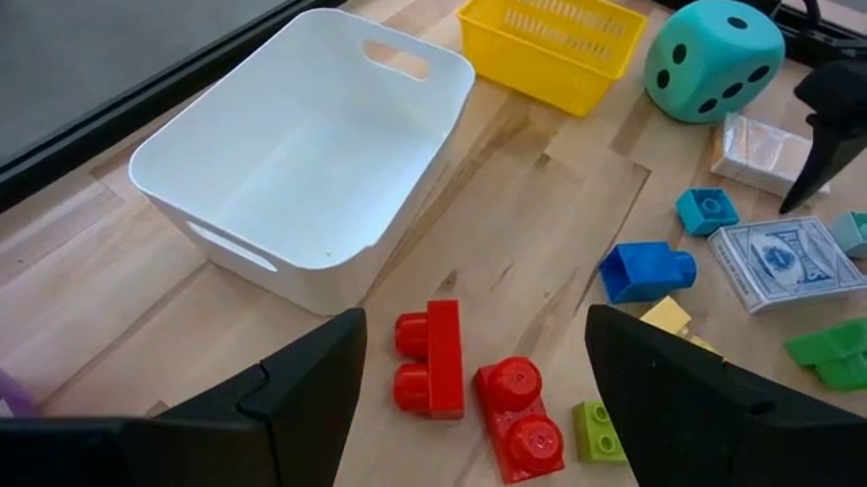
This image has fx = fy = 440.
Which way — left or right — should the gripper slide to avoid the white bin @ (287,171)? Right
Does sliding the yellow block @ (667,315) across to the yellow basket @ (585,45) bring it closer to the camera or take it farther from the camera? Farther
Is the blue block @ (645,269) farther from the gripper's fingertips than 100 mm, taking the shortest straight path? Yes
